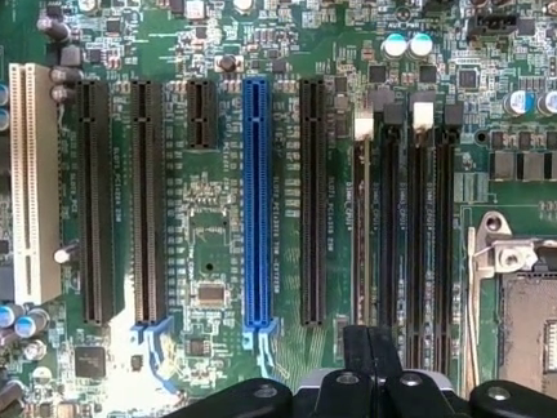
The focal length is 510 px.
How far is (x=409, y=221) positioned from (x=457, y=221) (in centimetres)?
1.8

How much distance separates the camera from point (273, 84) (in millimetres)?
189

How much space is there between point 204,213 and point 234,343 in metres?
0.051

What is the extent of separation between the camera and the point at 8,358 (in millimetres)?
209

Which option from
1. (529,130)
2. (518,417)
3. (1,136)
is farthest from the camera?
(1,136)

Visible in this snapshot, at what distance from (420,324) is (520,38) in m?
0.113

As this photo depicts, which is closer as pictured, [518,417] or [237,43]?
[518,417]

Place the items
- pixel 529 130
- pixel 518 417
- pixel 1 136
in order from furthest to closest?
pixel 1 136 > pixel 529 130 > pixel 518 417

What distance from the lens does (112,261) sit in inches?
7.92

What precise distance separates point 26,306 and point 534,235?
195mm

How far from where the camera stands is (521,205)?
182 mm

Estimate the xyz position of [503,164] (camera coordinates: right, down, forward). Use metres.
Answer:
(0.081, -0.016, 0.176)

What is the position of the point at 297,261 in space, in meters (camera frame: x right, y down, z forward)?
(0.007, 0.020, 0.193)

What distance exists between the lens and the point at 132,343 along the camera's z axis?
0.203m

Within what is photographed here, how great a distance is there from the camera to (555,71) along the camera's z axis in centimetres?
17.6

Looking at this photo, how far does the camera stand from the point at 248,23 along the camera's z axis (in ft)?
0.618

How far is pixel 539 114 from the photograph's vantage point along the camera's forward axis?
0.584 feet

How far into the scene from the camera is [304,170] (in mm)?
188

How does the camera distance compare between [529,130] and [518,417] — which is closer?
[518,417]

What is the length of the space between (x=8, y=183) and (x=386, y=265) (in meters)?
0.147

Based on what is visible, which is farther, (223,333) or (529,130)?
(223,333)

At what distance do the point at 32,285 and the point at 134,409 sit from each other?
6.2 centimetres

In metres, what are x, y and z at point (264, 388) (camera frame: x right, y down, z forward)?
(-0.002, 0.036, 0.103)
